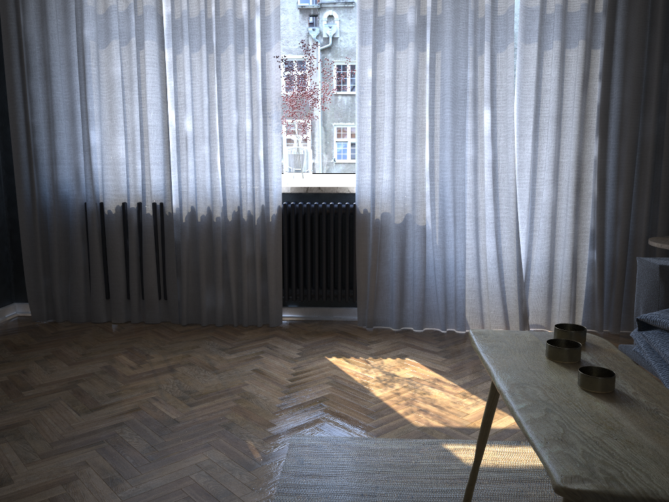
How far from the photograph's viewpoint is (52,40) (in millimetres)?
3357

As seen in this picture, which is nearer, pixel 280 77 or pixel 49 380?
pixel 49 380

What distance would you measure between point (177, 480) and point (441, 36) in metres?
2.58

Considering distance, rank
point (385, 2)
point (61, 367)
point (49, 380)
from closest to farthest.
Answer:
point (49, 380), point (61, 367), point (385, 2)

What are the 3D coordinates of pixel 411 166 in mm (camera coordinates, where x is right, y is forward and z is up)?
(443, 3317, 537)

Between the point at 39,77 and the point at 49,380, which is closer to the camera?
the point at 49,380

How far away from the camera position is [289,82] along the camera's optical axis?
3665 millimetres

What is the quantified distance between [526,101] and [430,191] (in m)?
0.72

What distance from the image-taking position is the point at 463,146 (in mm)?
3224

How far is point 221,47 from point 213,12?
0.21m

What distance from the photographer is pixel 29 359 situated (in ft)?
9.50

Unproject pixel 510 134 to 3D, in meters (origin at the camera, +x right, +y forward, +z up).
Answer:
(0.99, 3.24, 0.70)

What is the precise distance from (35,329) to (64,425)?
4.98ft

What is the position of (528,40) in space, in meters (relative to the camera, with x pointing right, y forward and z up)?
(1.06, 3.17, 1.20)

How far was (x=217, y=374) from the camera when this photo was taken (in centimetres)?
269

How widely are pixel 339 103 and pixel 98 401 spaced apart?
2.26 m

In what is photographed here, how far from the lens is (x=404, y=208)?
3345 millimetres

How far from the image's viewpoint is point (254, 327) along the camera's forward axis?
348 centimetres

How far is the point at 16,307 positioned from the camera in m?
3.76

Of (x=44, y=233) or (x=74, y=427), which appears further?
(x=44, y=233)

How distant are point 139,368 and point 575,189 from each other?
2530 millimetres

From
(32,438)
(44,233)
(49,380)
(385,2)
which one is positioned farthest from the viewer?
(44,233)

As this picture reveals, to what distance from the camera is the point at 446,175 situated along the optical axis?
3.31m
